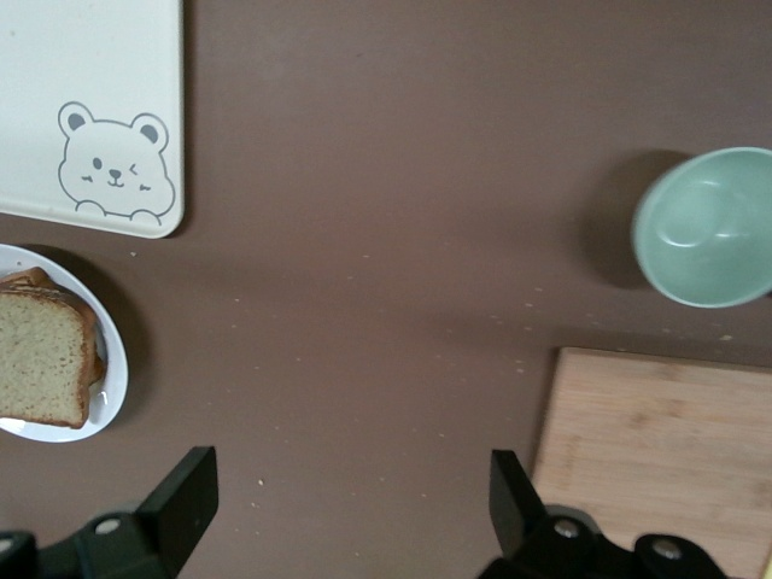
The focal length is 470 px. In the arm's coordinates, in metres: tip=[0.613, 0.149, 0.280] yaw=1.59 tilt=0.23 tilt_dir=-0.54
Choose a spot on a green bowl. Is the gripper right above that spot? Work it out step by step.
Green bowl: at (703, 220)
Going straight down, the gripper lands at: (411, 262)
Offset right in the image ≈ 0.239 m
Offset up in the image ≈ 0.044 m
Image right, in the arm's axes = (cos(yaw), sin(yaw)) = (cos(1.59), sin(1.59)) = (-0.019, 1.000)
Image up, in the arm's axes = (-sin(yaw), cos(yaw)) = (-1.000, -0.019)
Move = offset right * image right + offset up * image up = 0.239 * (-0.019, 1.000) + 0.044 * (-1.000, -0.019) = (-0.049, 0.238) m
Target = tip + move = (0.613, 0.149) + (-0.049, 0.238) = (0.564, 0.387) m
Distance to move = sqrt((-0.049)^2 + 0.238^2) = 0.243 m
Lined up (within 0.02 m)? 0.243 >= 0.02, so no
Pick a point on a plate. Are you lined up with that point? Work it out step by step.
Plate: at (109, 392)
Going straight down, the gripper lands at: (411, 262)
Offset right in the image ≈ -0.318 m
Offset up in the image ≈ -0.141 m
Image right, in the arm's axes = (cos(yaw), sin(yaw)) = (cos(1.59), sin(1.59)) = (-0.019, 1.000)
Image up, in the arm's axes = (-sin(yaw), cos(yaw)) = (-1.000, -0.019)
Move = offset right * image right + offset up * image up = -0.318 * (-0.019, 1.000) + (-0.141) * (-1.000, -0.019) = (0.147, -0.315) m
Target = tip + move = (0.613, 0.149) + (0.147, -0.315) = (0.760, -0.166) m
Distance to move = sqrt(0.147^2 + (-0.315)^2) = 0.348 m
Lined up (within 0.02 m)? 0.348 >= 0.02, so no
